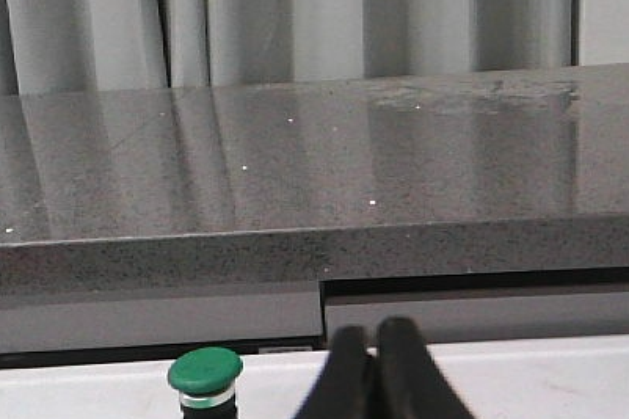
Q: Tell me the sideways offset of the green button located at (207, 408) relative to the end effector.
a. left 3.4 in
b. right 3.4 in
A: a
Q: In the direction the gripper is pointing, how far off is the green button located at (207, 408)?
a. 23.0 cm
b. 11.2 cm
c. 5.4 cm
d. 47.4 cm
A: a
